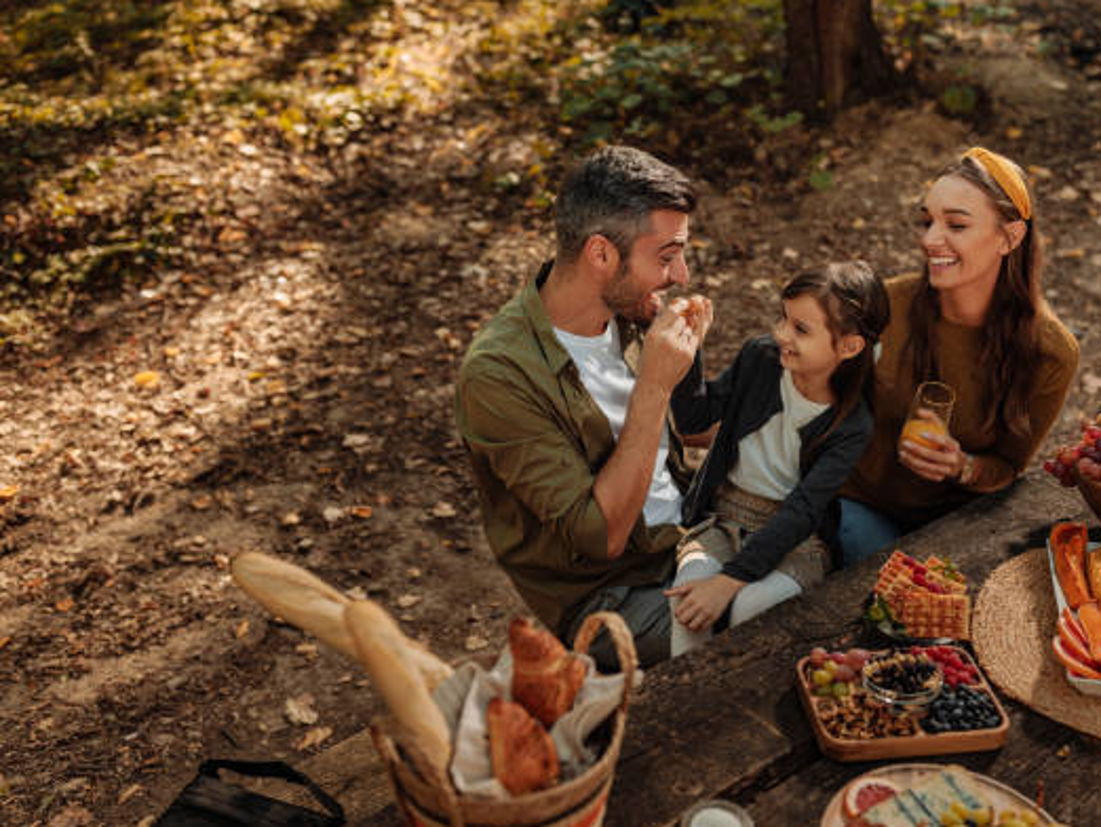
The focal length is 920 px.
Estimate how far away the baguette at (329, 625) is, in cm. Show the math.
Opposite edges: (233, 559), (442, 680)
Physical size ≈ 42.2 cm
Apparent size = √((442 - 233)² + (680 - 559)²) = 241 px
Depth = focal length · physical size / apparent size = 920 · 42.2 / 241 = 161.1 cm
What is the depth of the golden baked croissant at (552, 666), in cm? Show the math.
Opposite edges: (508, 630), (582, 687)
Physical size ≈ 17.3 cm
Apparent size = √((582 - 508)² + (687 - 630)²) = 93 px
Depth = focal length · physical size / apparent size = 920 · 17.3 / 93 = 171.1 cm
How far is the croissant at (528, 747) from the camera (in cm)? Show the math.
Opposite edges: (511, 699), (511, 796)
Physical size ≈ 16.9 cm
Apparent size = 796 - 699 = 97 px
Depth = focal length · physical size / apparent size = 920 · 16.9 / 97 = 160.3 cm
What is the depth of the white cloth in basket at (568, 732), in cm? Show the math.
Opposite edges: (435, 693), (622, 693)
Physical size ≈ 34.5 cm
Apparent size = 622 - 435 = 187 px
Depth = focal length · physical size / apparent size = 920 · 34.5 / 187 = 169.7 cm
